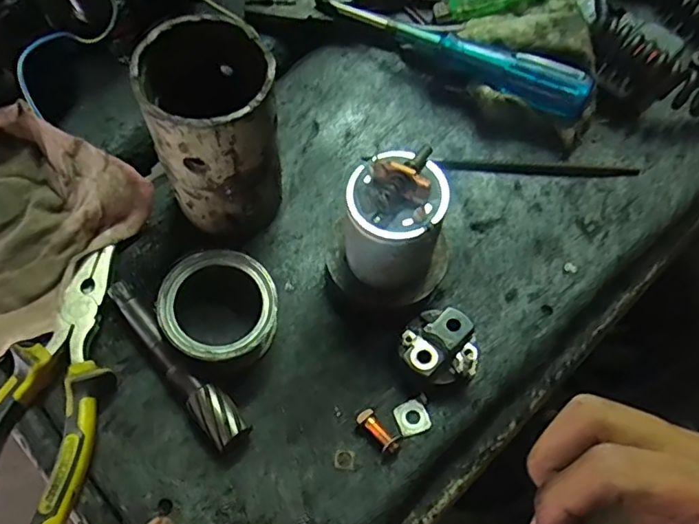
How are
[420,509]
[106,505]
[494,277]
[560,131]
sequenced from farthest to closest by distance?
[560,131]
[494,277]
[420,509]
[106,505]

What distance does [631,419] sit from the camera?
0.726 feet

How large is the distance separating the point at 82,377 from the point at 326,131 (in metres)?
0.228

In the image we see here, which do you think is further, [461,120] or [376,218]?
[461,120]

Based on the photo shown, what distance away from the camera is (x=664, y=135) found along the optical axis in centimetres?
39.1

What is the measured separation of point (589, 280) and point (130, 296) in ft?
0.906

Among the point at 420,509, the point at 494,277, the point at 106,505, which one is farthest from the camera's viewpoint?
the point at 494,277

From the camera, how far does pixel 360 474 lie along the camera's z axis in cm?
28.0

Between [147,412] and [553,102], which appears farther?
[553,102]

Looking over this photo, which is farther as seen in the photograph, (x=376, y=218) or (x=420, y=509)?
(x=420, y=509)

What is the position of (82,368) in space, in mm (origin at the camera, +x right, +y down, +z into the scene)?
(-144, 58, 281)

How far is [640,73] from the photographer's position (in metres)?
0.379

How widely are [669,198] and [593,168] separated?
0.164 feet

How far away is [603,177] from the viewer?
14.99 inches

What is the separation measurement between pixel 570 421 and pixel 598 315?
0.149 meters

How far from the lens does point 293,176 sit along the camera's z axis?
1.229 feet

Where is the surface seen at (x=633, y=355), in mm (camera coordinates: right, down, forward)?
(464, 158, 898)

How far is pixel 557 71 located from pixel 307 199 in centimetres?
17.9

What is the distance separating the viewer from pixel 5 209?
1.063ft

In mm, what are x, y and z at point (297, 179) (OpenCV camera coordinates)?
(-36, -54, 374)

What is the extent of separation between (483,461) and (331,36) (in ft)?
1.032

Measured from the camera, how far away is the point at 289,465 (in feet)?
0.940

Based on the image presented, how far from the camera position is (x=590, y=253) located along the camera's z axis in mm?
347
